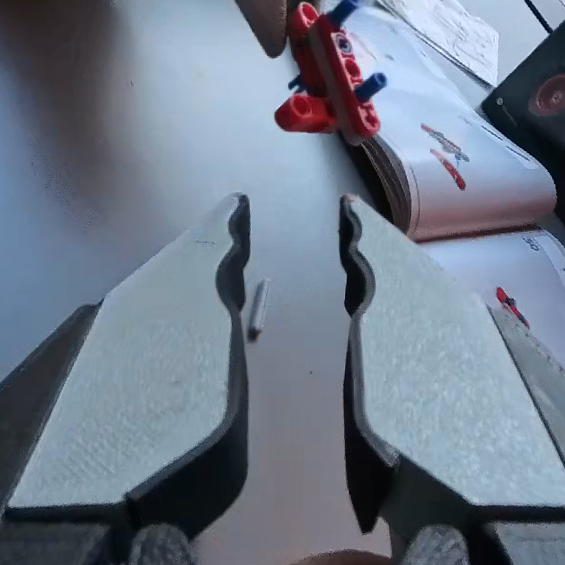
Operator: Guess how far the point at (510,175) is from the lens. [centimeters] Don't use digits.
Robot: Twenty-nine centimetres
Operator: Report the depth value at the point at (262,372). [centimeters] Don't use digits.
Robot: Nineteen centimetres
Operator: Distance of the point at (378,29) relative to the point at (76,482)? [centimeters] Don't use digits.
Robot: Thirty-six centimetres
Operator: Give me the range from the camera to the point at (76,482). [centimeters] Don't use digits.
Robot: Seven centimetres
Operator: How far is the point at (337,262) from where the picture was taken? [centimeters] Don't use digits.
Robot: Twenty-three centimetres
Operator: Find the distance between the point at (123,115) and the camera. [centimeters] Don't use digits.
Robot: Twenty-two centimetres
